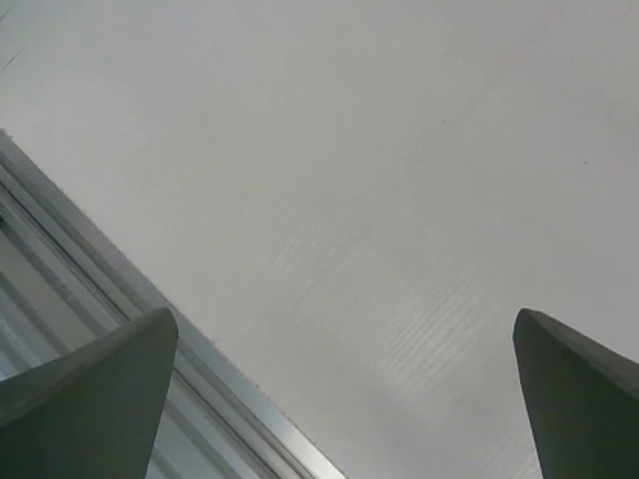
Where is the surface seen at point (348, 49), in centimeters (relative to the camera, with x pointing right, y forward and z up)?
(2.3, 45.3, 14.4)

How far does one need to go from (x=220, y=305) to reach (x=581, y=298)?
246 mm

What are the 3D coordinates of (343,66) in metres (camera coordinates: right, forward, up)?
(0.020, 0.451, 0.130)

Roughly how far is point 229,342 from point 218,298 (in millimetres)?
33

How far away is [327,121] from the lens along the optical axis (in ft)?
1.455

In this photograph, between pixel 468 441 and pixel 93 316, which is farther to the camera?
pixel 93 316

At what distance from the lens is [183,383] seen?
42.5cm

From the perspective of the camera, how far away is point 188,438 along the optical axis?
0.414m

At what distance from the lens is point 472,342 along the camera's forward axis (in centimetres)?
38.3

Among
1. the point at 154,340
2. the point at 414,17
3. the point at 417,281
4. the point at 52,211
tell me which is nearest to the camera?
the point at 154,340

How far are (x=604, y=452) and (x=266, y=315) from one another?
0.336 metres

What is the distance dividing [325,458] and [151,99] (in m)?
0.306

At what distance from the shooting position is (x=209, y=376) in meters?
0.421

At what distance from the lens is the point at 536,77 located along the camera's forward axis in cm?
41.3

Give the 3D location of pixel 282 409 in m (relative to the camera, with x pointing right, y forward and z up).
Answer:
(-0.024, 0.403, -0.115)

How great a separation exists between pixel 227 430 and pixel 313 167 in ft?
0.642

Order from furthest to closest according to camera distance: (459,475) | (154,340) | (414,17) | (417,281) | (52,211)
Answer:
(52,211), (414,17), (417,281), (459,475), (154,340)

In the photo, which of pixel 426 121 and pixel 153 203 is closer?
pixel 426 121

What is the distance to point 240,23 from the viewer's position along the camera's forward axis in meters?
0.482

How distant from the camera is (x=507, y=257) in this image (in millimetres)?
390

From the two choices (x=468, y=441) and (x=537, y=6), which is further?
(x=537, y=6)

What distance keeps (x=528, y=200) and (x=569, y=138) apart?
0.052 meters

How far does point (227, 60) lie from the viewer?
476 mm
